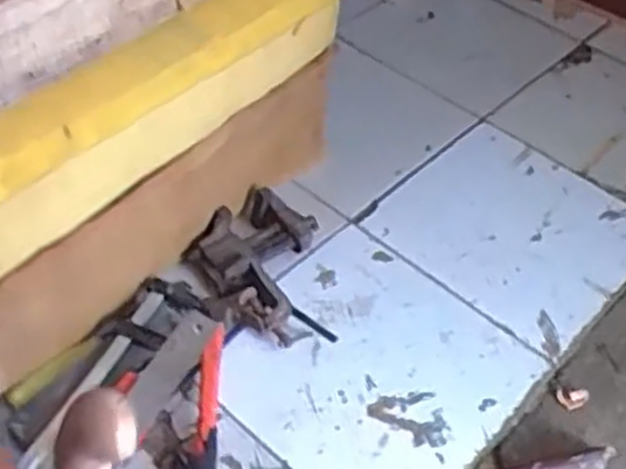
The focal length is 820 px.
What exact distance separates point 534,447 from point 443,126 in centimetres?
63.1

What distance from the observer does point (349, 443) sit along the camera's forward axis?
0.82 m

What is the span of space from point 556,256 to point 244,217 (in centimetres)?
38.4

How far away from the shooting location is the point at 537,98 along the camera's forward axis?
4.014ft

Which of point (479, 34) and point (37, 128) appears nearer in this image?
point (37, 128)

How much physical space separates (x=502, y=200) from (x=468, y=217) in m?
0.07

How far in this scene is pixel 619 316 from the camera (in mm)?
968

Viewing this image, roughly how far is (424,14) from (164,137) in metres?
0.71

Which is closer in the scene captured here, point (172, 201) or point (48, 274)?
point (48, 274)

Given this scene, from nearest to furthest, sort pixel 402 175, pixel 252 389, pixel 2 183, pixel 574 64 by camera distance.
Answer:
pixel 2 183
pixel 252 389
pixel 402 175
pixel 574 64

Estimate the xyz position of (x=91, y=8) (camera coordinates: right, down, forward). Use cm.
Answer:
(-17.9, -18.3, 65.2)

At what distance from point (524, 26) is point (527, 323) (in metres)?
0.63

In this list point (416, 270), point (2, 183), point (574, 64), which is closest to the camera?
point (2, 183)

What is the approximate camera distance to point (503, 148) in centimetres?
112.3

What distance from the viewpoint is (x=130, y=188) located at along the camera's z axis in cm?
77.7

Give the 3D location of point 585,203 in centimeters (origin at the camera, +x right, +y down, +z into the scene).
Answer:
(35.3, -4.0, 107.6)

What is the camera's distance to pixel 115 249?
0.81 metres

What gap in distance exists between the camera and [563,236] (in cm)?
104.2

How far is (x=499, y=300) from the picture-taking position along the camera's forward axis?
3.124 feet

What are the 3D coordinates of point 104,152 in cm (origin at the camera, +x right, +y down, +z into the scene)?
(-18.2, -7.2, 70.9)

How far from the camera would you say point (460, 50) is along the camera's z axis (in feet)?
4.39

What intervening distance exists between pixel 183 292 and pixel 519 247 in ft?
1.36

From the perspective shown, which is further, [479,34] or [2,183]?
[479,34]
